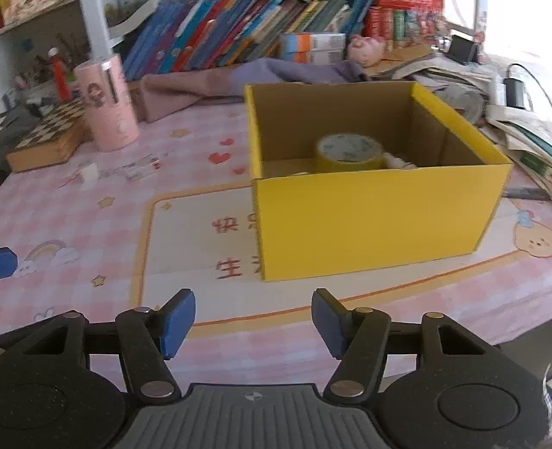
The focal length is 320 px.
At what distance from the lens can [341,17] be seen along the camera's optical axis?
2.238 ft

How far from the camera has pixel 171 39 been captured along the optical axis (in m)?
0.659

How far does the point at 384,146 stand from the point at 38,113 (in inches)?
32.66

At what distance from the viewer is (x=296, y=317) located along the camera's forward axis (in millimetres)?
279

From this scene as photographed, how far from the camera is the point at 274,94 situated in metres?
0.392

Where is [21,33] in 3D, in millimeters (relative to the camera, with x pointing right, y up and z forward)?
(-824, 635, 672)

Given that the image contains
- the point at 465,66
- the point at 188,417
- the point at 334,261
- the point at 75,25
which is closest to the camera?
the point at 188,417

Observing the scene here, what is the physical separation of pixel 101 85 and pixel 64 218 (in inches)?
8.94

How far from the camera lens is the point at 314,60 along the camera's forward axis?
2.272ft

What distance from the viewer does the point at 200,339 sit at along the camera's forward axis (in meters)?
0.264

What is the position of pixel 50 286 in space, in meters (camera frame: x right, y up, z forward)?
(-0.256, -0.073, 0.300)

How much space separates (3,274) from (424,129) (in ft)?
1.551

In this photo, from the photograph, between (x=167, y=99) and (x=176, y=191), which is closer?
(x=176, y=191)

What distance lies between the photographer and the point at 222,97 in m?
0.637

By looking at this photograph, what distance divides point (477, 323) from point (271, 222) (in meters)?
0.226

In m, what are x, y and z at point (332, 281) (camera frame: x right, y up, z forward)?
(0.055, -0.055, 0.306)

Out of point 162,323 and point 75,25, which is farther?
point 75,25

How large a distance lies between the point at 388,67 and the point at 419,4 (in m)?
0.278

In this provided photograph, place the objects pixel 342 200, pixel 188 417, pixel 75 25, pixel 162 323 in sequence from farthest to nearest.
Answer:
pixel 75 25
pixel 342 200
pixel 162 323
pixel 188 417

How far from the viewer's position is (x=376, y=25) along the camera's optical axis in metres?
0.697

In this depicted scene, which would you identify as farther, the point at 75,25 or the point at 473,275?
the point at 75,25

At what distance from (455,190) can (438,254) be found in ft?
0.285

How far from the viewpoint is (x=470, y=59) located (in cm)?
62.2
